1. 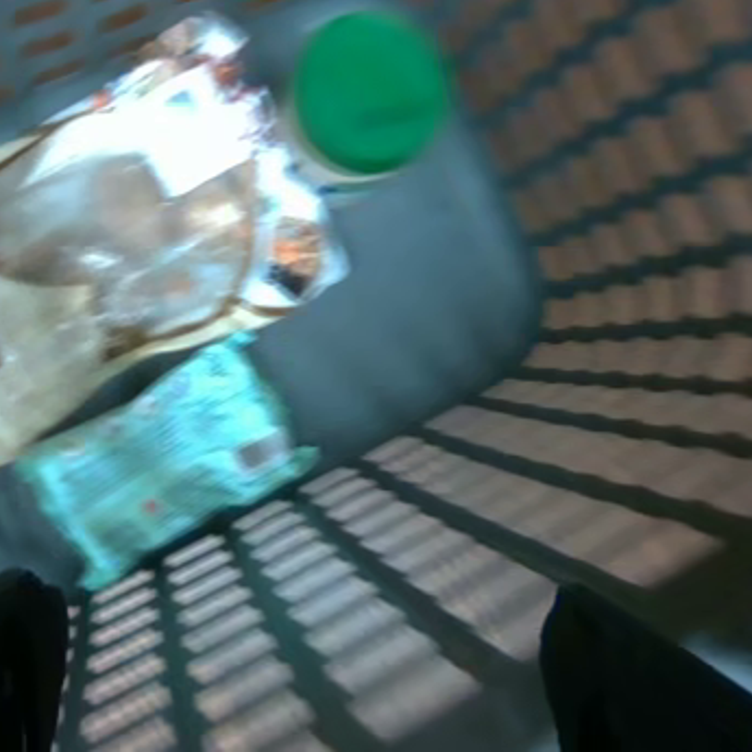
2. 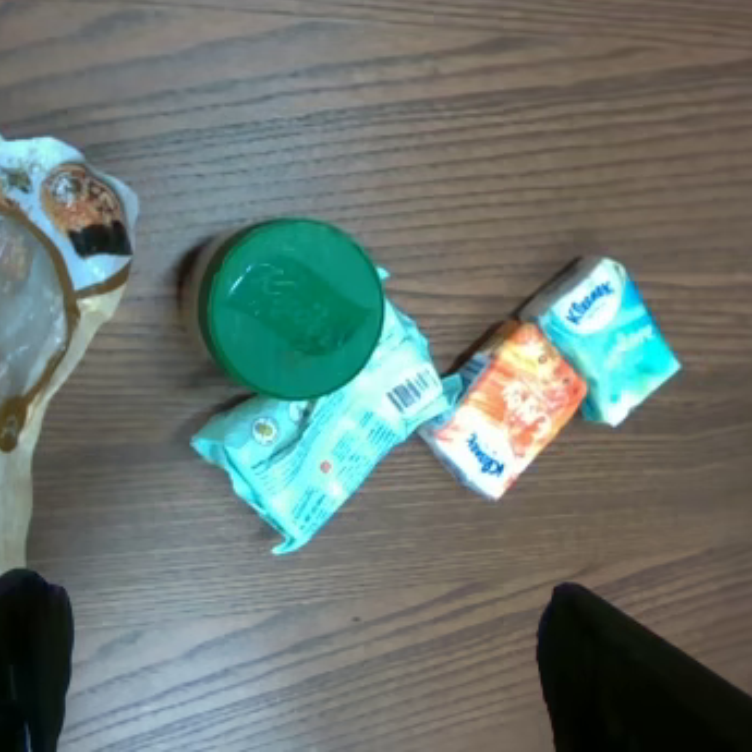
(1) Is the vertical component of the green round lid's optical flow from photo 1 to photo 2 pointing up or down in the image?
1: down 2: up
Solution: 1
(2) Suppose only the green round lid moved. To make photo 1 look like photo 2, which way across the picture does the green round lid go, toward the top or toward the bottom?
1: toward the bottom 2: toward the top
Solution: 1
